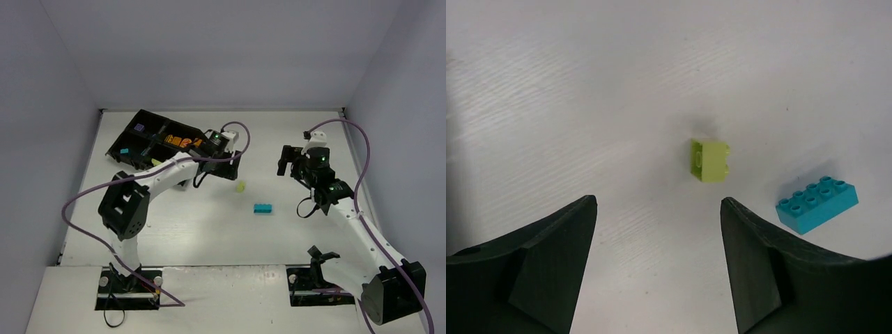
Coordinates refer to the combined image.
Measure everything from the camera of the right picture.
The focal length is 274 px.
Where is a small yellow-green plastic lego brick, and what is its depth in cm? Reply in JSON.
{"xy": [710, 161], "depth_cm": 20.7}
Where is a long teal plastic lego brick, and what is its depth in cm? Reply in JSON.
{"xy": [817, 202], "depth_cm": 24.1}
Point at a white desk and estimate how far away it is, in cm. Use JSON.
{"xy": [585, 84], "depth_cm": 20.4}
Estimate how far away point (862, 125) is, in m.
0.263
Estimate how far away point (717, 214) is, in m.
0.251
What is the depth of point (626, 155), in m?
0.222
